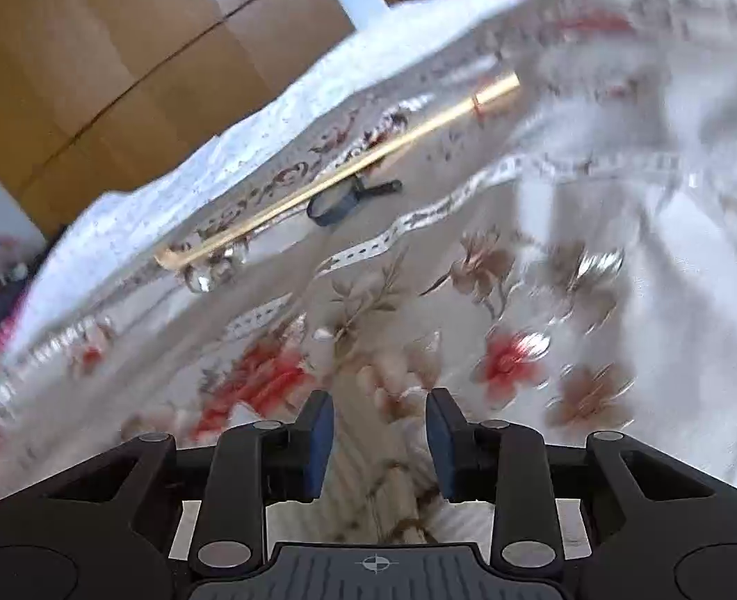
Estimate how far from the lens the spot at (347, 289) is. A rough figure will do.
35 cm

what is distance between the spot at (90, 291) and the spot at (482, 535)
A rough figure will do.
74 cm

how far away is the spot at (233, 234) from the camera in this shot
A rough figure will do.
57 cm

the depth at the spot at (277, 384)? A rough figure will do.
32 cm

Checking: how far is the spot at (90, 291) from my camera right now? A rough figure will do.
74 cm

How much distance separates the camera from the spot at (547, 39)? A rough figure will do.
45 cm

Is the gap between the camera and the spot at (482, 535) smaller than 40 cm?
yes

